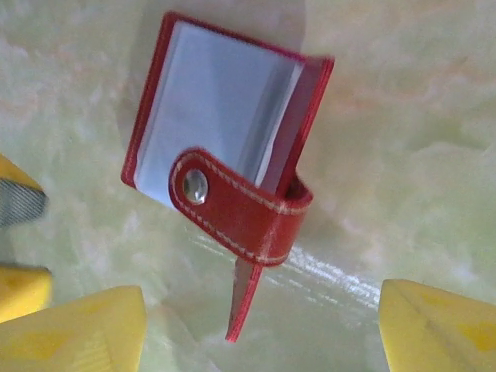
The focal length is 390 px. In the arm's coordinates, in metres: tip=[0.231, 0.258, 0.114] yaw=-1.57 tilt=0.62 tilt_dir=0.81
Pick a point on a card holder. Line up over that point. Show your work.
Card holder: at (230, 100)
Spot straight below the gripper: (359, 220)
Offset right in the image ≈ -0.058 m
Offset up in the image ≈ 0.058 m
Image right, in the arm's axes = (cos(yaw), sin(yaw)) = (cos(-1.57), sin(-1.57)) = (0.001, -1.000)
Image up, in the arm's axes = (-sin(yaw), cos(yaw)) = (1.000, 0.001)
Move = offset right × image right + offset up × image up = -0.058 × (0.001, -1.000) + 0.058 × (1.000, 0.001) = (0.058, 0.058) m
New position = tip + move = (0.231, 0.258) + (0.058, 0.058) = (0.289, 0.316) m
Length of the move = √(0.058² + 0.058²) = 0.082 m
Lined up to begin with (within 0.02 m)? 0.082 ≥ 0.02, so no
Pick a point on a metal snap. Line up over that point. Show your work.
Metal snap: at (195, 182)
Spot straight below the gripper: (359, 220)
Offset right in the image ≈ -0.028 m
Offset up in the image ≈ 0.026 m
Image right, in the arm's axes = (cos(yaw), sin(yaw)) = (cos(-1.57), sin(-1.57)) = (0.001, -1.000)
Image up, in the arm's axes = (-sin(yaw), cos(yaw)) = (1.000, 0.001)
Move = offset right × image right + offset up × image up = -0.028 × (0.001, -1.000) + 0.026 × (1.000, 0.001) = (0.026, 0.028) m
New position = tip + move = (0.231, 0.258) + (0.026, 0.028) = (0.257, 0.286) m
Length of the move = √(0.026² + 0.028²) = 0.038 m
Lined up to begin with (within 0.02 m)? 0.038 ≥ 0.02, so no
